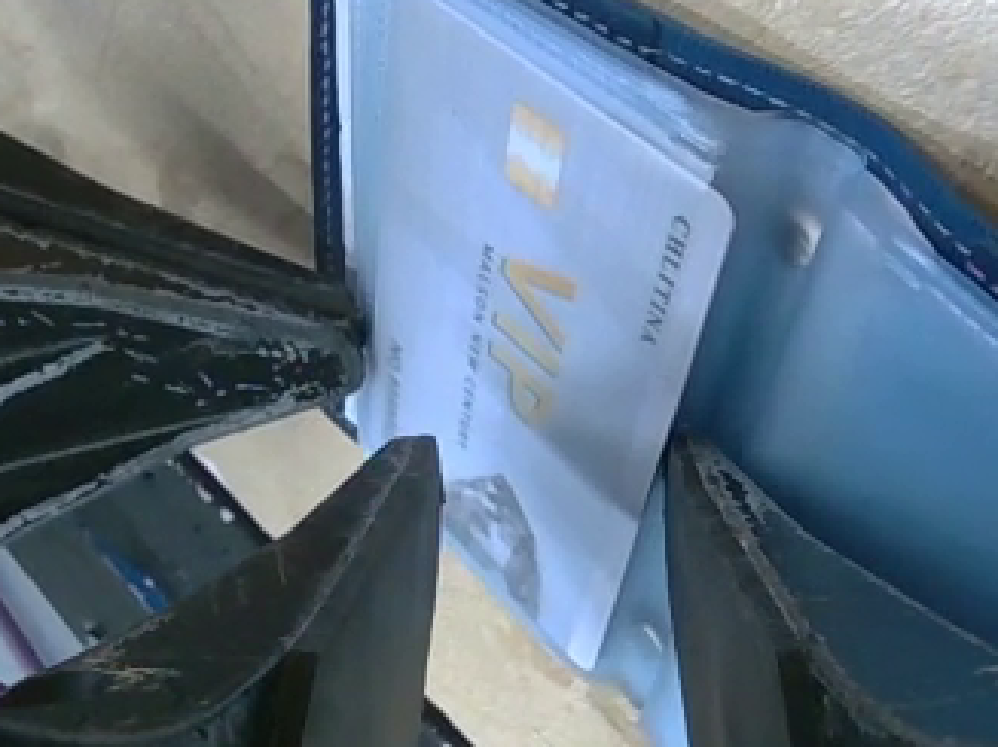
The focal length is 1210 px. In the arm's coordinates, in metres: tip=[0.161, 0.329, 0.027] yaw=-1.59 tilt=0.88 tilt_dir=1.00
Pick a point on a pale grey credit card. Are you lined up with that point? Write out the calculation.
Pale grey credit card: pixel (550, 254)
Going straight down, the gripper lands at: (585, 444)
Gap right in the image ~ -0.004 m
Gap up in the image ~ 0.026 m
Image right, in the arm's axes = (cos(yaw), sin(yaw)) = (cos(-1.59), sin(-1.59)) = (-0.019, -1.000)
Image up, in the arm's axes = (-sin(yaw), cos(yaw)) = (1.000, -0.019)
Move = gap right * image right + gap up * image up = -0.004 * (-0.019, -1.000) + 0.026 * (1.000, -0.019) = (0.026, 0.004) m
Target = tip + move = (0.161, 0.329) + (0.026, 0.004) = (0.187, 0.333) m
Length of the move = sqrt(0.026**2 + 0.004**2) = 0.026 m
Lined up (within 0.02 m)? 0.026 >= 0.02, so no
